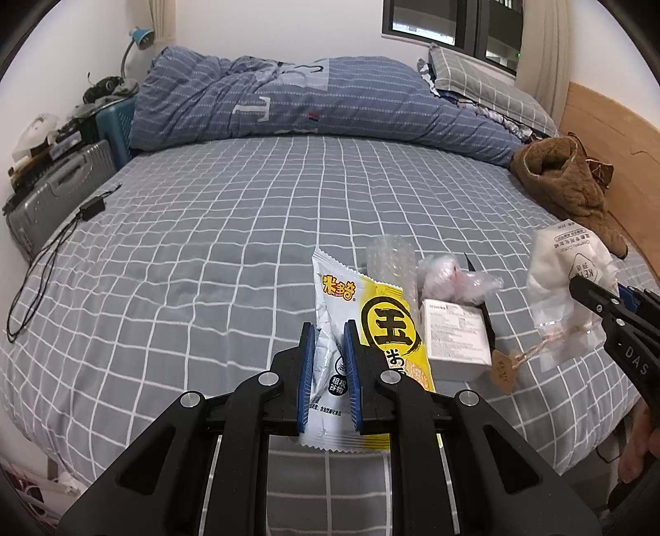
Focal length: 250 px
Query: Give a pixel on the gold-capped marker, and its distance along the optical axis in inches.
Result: There isn't a gold-capped marker in this view.
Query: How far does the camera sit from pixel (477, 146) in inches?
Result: 28.0 in
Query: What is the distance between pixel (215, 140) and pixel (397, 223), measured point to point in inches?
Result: 28.0 in
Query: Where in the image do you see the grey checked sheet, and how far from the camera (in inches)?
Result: (248, 231), 14.1 in
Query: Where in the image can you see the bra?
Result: I'd need a view that shows the bra, and this one doesn't.
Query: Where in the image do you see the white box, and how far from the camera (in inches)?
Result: (454, 334), 8.2 in
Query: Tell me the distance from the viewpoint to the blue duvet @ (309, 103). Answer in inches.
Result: 25.7 in
